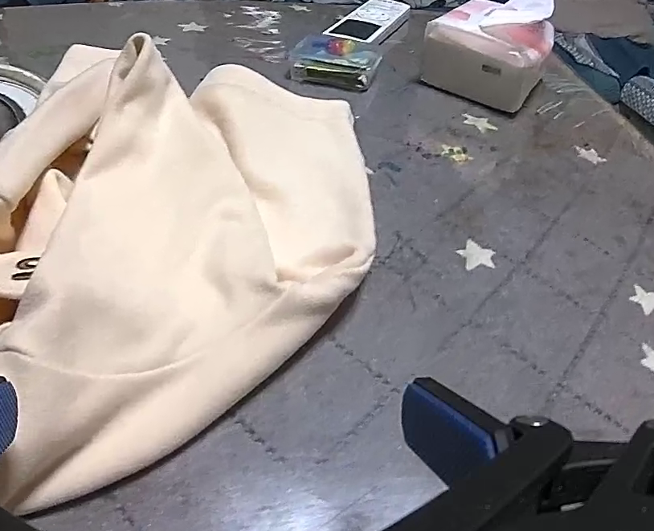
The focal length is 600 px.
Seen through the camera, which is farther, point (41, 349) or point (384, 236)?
point (384, 236)

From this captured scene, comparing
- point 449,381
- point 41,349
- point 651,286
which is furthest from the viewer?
point 651,286

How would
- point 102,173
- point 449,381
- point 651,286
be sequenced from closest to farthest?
point 449,381 → point 102,173 → point 651,286

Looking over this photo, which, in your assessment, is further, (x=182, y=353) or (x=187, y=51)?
(x=187, y=51)

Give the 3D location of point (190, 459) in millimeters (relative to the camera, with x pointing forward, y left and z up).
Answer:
(193, 45, -67)

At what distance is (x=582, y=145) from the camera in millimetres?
424

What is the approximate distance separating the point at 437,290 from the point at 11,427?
204 millimetres

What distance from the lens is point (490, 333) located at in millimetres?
260

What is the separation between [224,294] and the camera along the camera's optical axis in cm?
23.2

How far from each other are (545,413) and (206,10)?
52.0 cm

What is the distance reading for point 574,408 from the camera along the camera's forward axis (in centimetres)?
23.2

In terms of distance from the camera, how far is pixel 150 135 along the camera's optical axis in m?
0.285

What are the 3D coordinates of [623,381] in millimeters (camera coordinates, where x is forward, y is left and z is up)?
(246, -138, -53)

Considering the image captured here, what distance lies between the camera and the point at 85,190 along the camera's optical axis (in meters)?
0.244

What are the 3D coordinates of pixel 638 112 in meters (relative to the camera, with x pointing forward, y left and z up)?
(1.526, -0.925, 0.420)

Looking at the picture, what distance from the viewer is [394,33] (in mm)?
567

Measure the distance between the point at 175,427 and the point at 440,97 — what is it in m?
0.348

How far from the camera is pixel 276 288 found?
8.91 inches

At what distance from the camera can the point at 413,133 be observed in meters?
0.398

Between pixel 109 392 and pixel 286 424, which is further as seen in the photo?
pixel 286 424

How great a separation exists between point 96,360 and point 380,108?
0.302 metres

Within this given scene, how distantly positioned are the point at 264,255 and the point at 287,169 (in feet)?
0.276

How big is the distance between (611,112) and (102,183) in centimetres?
44.4
